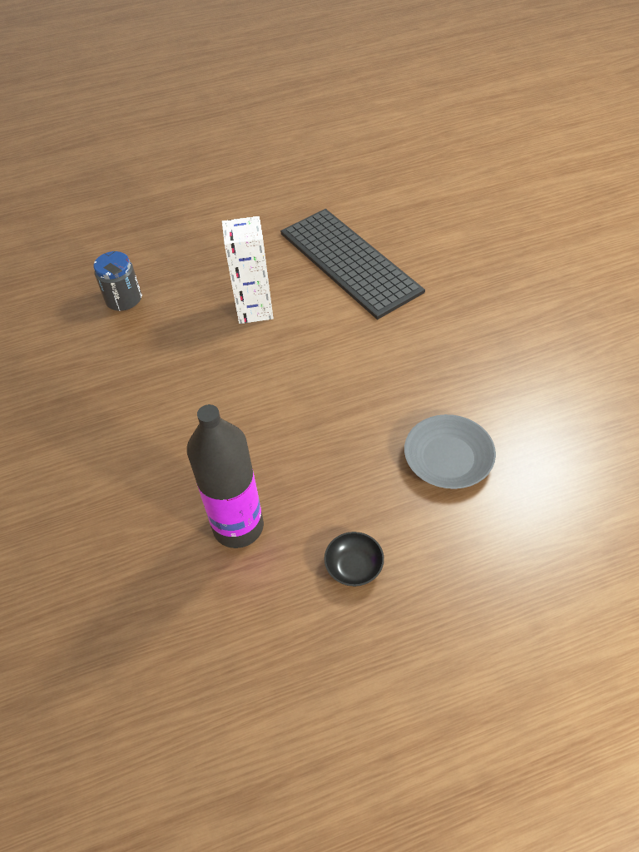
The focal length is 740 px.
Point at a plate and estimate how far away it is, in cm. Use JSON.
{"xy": [450, 451], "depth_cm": 132.5}
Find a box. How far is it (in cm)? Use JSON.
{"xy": [248, 269], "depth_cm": 143.6}
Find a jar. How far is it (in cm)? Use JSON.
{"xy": [117, 280], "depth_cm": 151.8}
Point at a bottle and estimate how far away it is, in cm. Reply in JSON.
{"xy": [225, 479], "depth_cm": 106.7}
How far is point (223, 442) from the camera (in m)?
1.032
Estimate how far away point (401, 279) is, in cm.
158.3
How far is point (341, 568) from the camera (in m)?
1.196
